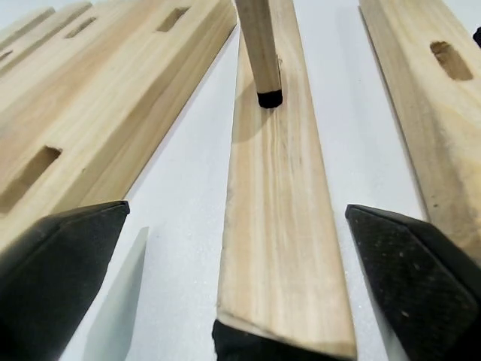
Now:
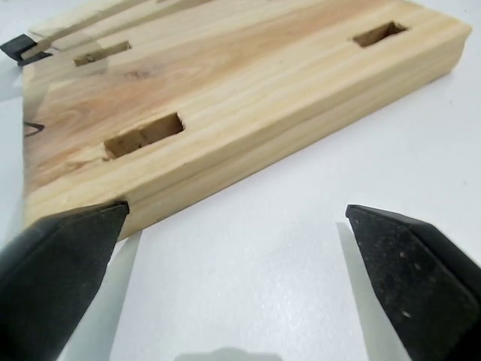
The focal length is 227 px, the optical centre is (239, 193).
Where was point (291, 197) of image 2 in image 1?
[136, 189]
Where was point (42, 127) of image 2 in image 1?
out of view
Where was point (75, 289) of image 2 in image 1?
on the gripper
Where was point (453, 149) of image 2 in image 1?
hidden
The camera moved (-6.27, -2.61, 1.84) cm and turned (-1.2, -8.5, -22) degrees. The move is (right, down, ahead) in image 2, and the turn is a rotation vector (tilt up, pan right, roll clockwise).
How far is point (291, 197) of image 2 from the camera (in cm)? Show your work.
Same point in image 1: (136, 189)
Lens distortion: small
With the camera's turn undone = (136, 189) rotated by (1.2, 8.5, 22) degrees = (183, 154)
Disparity in x = 183 − 291 = -108 px
Pixels from centre = 183 − 239 = -56 px
Depth = (focal length × move right − pixels from centre × move ahead) ÷ disparity = (227 × (-6.27) − (-56) × 1.84) ÷ (-108) = (-1423.29 − (-103.04)) ÷ (-108) = -1320.25 ÷ (-108) = 12.2 cm
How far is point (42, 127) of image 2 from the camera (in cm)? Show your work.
Same point in image 1: out of view, so can't triangulate
Estimated depth ≈ 11.2 cm
